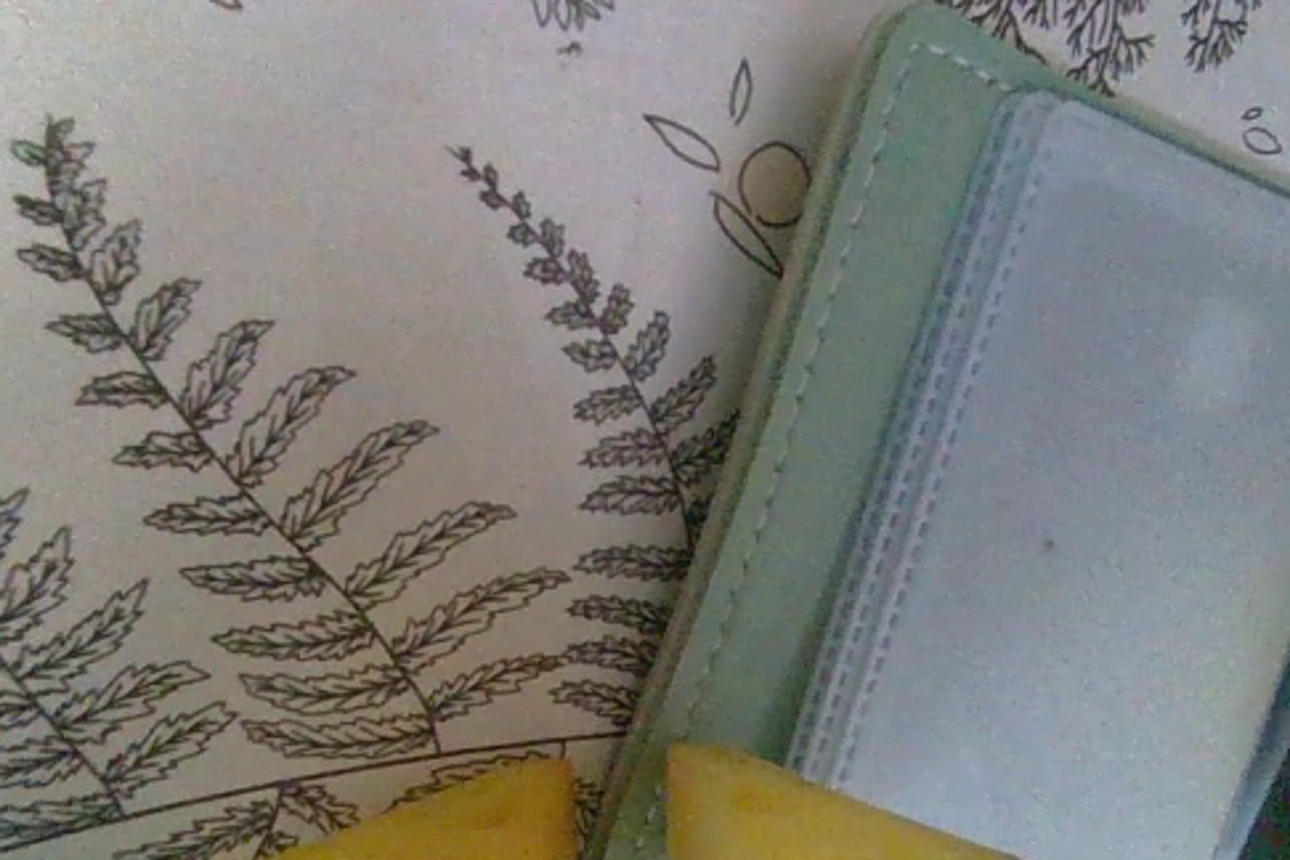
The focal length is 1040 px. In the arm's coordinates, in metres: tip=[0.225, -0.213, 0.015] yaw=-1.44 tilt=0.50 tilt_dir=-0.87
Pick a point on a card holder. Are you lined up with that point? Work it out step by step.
Card holder: at (805, 500)
Where the gripper would land: (620, 799)
Error right in the image ~ 0.017 m
Error up in the image ~ 0.026 m
Image right, in the arm's axes = (cos(yaw), sin(yaw)) = (cos(-1.44), sin(-1.44)) = (0.130, -0.991)
Image up, in the arm's axes = (-sin(yaw), cos(yaw)) = (0.991, 0.130)
Move = error right * image right + error up * image up = 0.017 * (0.130, -0.991) + 0.026 * (0.991, 0.130) = (0.028, -0.013) m
Goal = tip + move = (0.225, -0.213) + (0.028, -0.013) = (0.253, -0.226) m
Length of the move = sqrt(0.028**2 + (-0.013)**2) = 0.031 m
Lined up (within 0.02 m)? 0.031 >= 0.02, so no
